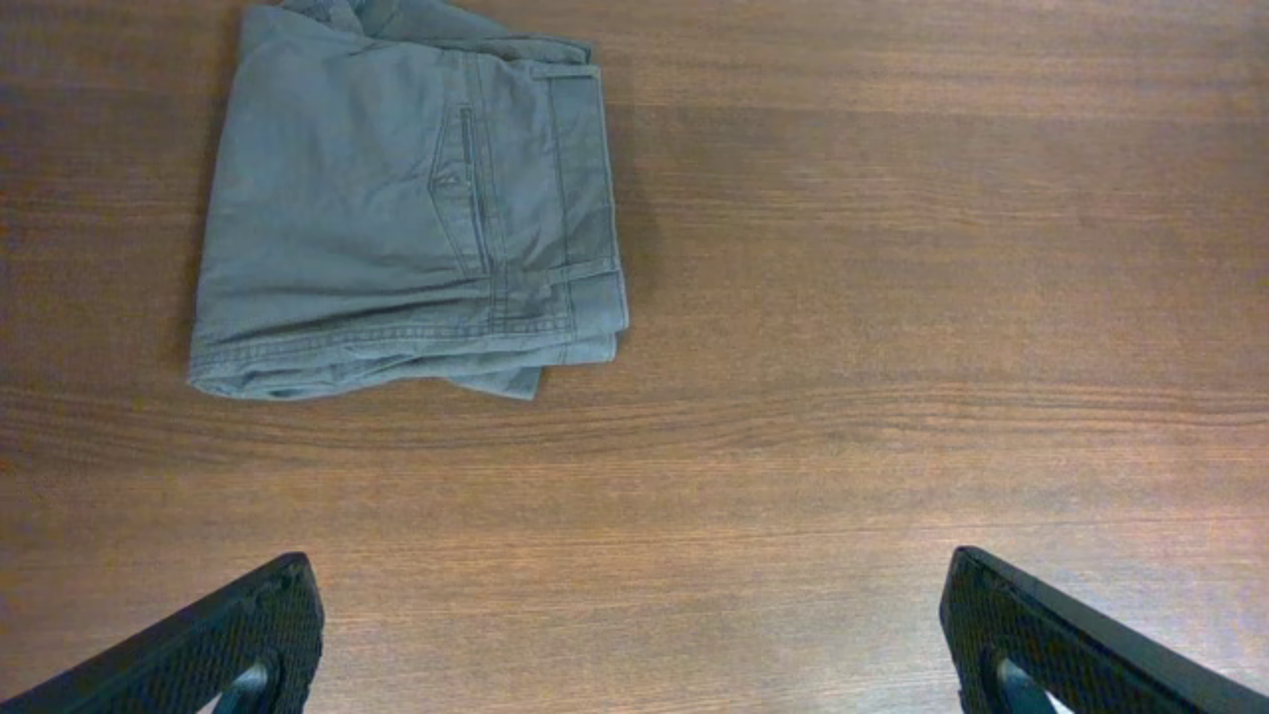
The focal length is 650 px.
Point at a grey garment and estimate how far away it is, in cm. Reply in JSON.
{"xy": [411, 244], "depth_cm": 44.0}
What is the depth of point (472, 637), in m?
0.414
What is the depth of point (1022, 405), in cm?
49.6
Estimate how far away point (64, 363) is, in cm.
42.4
